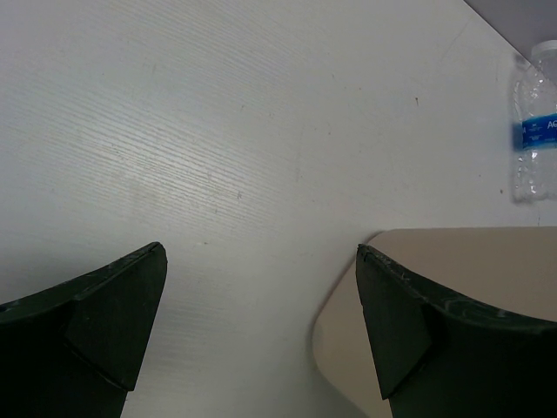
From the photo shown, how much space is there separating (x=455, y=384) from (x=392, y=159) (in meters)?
0.353

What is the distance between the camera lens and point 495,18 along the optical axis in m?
0.469

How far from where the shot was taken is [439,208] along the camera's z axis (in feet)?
1.415

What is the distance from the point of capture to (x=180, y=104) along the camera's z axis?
11.20 inches

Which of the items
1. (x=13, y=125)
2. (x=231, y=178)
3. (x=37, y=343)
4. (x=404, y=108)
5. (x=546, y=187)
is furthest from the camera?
(x=546, y=187)

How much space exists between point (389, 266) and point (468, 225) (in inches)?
16.22

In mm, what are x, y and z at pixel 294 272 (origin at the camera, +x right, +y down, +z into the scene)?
(22, 58, 335)

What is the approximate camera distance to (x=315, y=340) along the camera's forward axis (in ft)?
1.099

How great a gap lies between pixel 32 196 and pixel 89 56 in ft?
0.366

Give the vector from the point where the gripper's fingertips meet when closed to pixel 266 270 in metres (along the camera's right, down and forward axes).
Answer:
(0.001, 0.038, 0.172)

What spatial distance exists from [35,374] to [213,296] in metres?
0.233

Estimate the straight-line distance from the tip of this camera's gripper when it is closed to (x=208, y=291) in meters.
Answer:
0.163

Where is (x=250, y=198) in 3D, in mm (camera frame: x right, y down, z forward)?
(-20, -13, 313)

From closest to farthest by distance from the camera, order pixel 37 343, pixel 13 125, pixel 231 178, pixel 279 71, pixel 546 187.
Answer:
1. pixel 37 343
2. pixel 13 125
3. pixel 231 178
4. pixel 279 71
5. pixel 546 187

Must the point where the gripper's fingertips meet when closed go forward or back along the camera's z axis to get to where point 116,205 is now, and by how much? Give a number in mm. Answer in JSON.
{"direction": "forward", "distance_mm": 113}

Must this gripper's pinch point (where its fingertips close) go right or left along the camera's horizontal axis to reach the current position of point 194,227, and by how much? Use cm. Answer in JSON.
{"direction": "left", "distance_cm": 6.0}

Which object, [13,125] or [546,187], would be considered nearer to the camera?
[13,125]

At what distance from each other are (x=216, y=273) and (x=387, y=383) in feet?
0.685

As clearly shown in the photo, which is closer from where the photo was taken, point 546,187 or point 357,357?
point 357,357

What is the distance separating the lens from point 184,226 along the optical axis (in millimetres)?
286

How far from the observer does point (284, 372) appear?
330mm

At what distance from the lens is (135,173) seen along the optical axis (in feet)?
0.881

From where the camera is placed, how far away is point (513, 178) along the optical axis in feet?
1.662

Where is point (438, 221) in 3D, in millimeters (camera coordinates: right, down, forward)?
(210, 12, 429)

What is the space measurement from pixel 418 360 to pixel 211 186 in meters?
0.237

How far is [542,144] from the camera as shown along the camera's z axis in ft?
1.554
